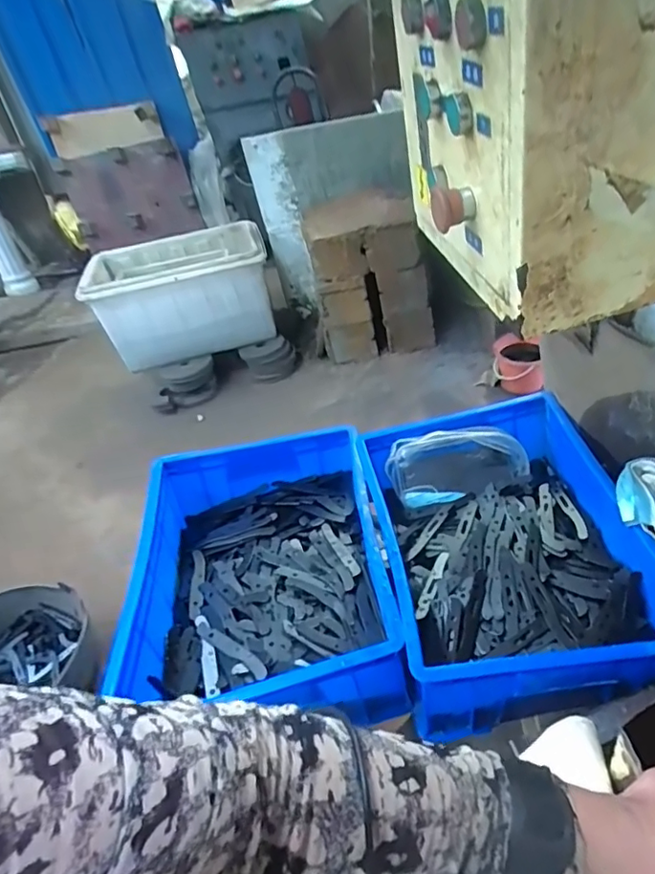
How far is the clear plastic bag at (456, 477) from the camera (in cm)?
80.2
